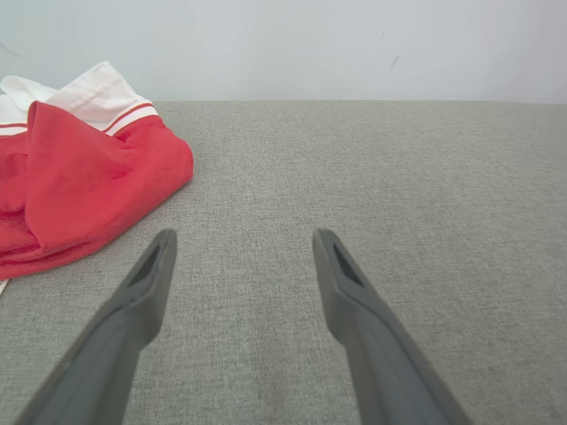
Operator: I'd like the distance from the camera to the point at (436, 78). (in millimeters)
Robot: 562mm.
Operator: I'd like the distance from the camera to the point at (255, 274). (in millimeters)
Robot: 177mm.
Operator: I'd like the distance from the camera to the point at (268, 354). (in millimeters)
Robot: 150mm.
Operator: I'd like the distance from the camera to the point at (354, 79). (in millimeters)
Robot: 534mm.
